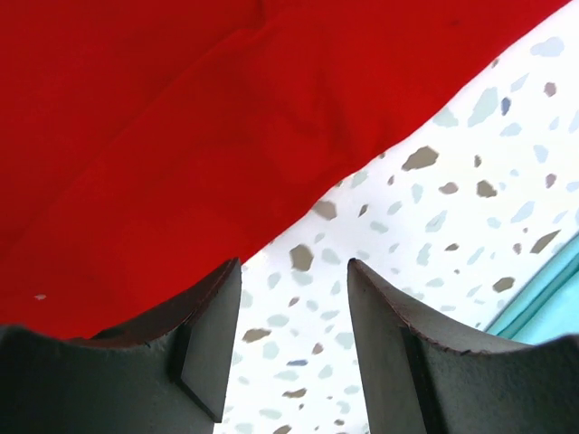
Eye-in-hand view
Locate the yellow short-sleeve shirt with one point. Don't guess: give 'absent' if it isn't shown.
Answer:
absent
